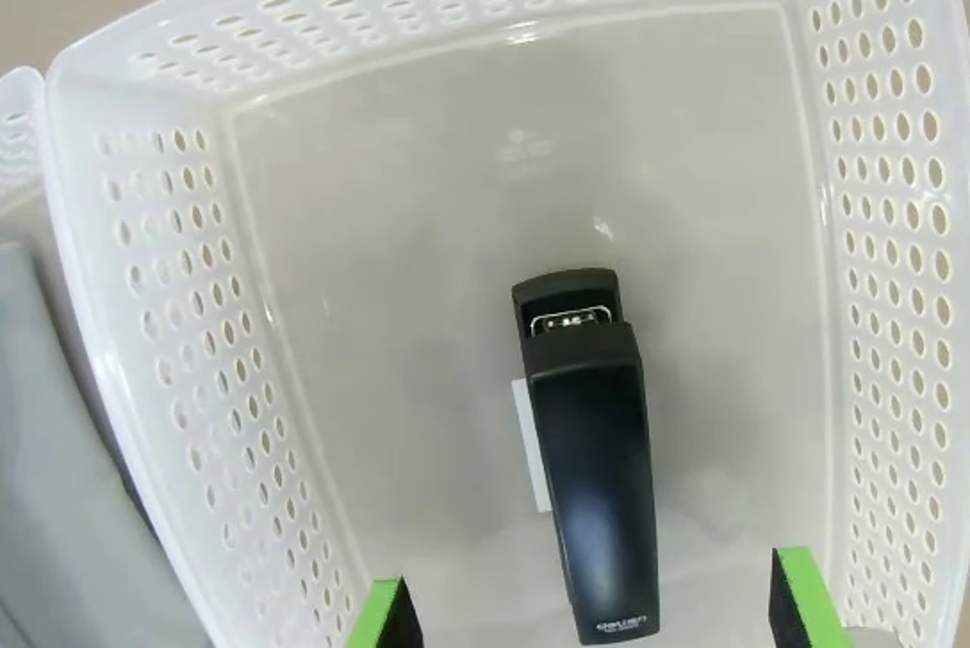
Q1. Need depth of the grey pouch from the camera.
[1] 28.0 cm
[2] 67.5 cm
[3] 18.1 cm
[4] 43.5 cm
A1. 3

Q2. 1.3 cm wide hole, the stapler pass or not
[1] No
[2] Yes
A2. 1

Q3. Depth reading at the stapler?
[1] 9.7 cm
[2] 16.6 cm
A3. 2

